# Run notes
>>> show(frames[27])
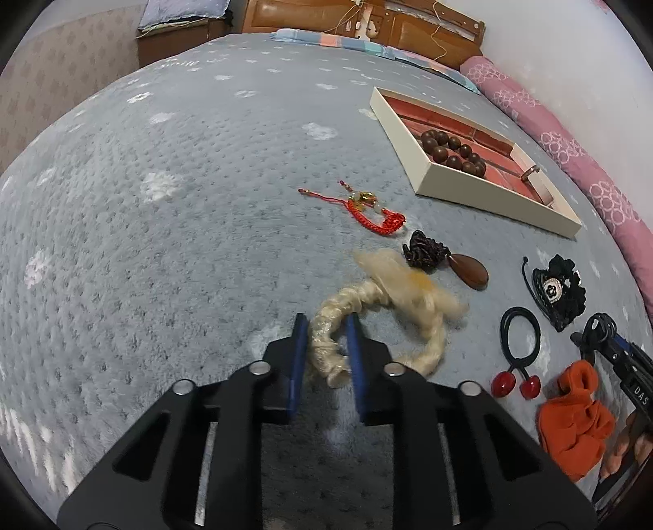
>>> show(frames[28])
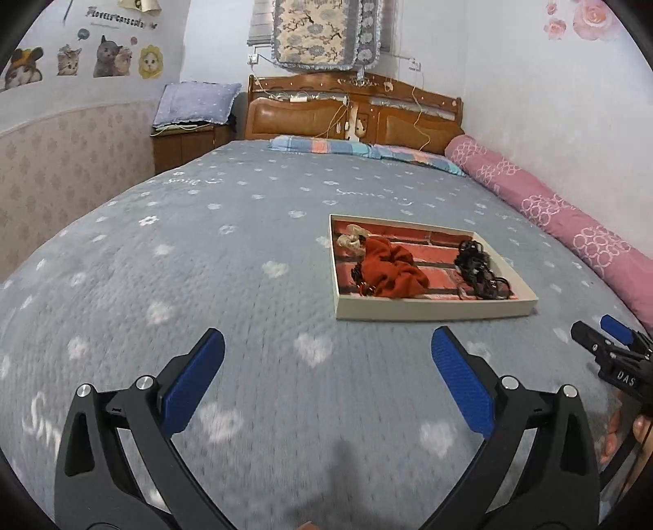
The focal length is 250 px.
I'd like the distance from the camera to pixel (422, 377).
0.225 m

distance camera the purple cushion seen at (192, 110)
1.438 m

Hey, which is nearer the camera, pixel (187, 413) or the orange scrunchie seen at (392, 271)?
pixel (187, 413)

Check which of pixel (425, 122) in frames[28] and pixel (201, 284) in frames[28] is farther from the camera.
pixel (425, 122) in frames[28]

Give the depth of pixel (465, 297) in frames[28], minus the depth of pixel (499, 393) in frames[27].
0.233 m

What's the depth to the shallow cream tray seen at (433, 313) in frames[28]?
0.288 m

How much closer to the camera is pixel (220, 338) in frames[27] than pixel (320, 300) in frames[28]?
0.207 m

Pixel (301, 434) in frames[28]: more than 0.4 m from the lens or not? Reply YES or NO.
NO

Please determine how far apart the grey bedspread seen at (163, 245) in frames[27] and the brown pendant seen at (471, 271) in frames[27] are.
0.206 m

